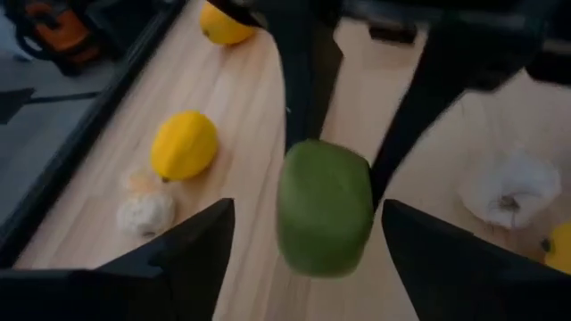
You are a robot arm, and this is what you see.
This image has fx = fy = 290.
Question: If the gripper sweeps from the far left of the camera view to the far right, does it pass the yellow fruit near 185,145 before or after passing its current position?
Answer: before

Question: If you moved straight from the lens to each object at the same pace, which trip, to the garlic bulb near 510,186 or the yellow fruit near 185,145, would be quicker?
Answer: the garlic bulb

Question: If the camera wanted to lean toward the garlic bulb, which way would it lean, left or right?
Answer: right

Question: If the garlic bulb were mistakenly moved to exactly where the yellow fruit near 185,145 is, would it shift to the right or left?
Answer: left

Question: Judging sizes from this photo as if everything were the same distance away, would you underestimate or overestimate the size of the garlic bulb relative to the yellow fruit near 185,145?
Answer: overestimate

